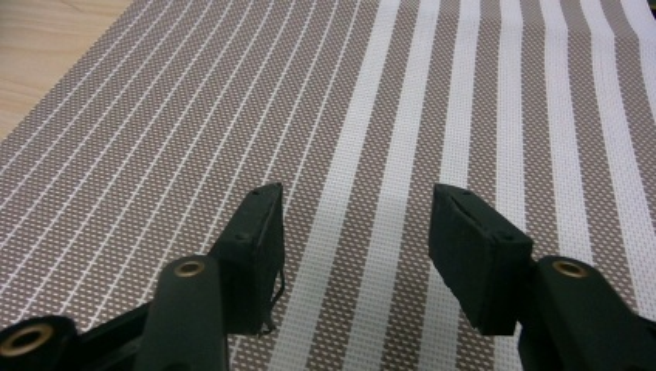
3D distance between pixel (451, 23) and pixel (101, 164):
7.6 inches
depth at pixel (307, 215):
5.2 inches
pixel (420, 235) camera depth:
5.0 inches
Distance (pixel (308, 36), pixel (338, 178)):
3.7 inches
distant one of pixel (451, 23), pixel (338, 178):
Pixel (451, 23)
greater camera distance (pixel (101, 164), pixel (308, 36)):
Pixel (308, 36)
